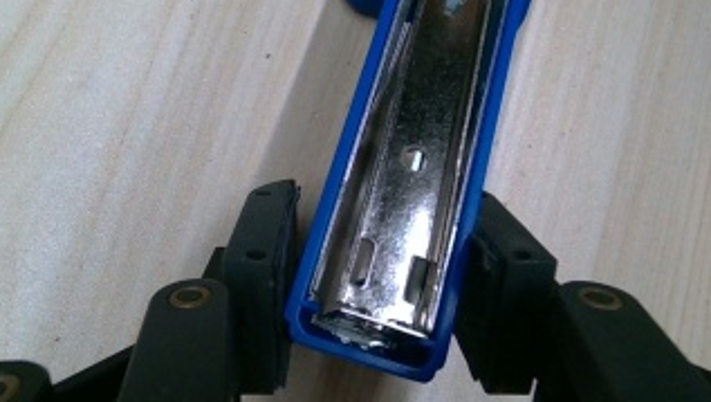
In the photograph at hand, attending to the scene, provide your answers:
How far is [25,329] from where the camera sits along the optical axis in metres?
0.099

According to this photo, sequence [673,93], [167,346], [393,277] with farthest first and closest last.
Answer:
[673,93] > [393,277] > [167,346]

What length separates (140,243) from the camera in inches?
4.21

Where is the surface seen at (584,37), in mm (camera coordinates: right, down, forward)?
(64, -46, 140)

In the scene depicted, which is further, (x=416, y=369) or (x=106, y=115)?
(x=106, y=115)

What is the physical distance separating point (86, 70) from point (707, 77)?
0.168 m

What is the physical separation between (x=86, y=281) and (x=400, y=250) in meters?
0.071

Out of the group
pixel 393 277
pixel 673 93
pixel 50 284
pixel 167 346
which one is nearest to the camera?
pixel 167 346

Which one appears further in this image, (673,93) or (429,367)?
(673,93)

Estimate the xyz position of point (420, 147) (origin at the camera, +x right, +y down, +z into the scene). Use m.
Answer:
(0.011, -0.009, 0.083)

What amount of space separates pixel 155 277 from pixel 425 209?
63 mm

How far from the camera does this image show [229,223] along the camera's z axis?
112 millimetres

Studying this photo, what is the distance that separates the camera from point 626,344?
0.062 m

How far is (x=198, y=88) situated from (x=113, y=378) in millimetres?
73

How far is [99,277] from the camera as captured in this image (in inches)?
4.09

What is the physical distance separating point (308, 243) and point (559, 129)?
8.6cm

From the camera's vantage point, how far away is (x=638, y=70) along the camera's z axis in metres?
0.141

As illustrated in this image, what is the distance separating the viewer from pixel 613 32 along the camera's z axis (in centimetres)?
14.2

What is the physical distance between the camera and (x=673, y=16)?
5.80 inches

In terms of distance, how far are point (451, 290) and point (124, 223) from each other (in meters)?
0.074

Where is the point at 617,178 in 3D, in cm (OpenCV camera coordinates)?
(7.0, -0.6, 13.3)

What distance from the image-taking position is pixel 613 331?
0.064m

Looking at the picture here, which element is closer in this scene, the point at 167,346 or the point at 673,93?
the point at 167,346
